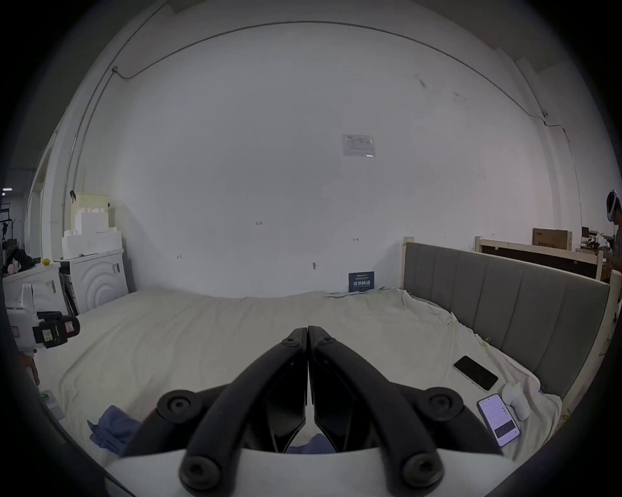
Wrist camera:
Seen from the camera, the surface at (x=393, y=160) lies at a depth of 43 inches.
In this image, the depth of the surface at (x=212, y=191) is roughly 42 inches.
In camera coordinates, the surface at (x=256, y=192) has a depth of 43 inches.
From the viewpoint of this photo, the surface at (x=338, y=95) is 40 inches away.
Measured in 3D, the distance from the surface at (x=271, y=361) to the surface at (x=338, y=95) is 60 inches.
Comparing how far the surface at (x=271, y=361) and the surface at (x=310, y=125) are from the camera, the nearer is the surface at (x=271, y=361).
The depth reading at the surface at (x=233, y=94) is 39 inches.
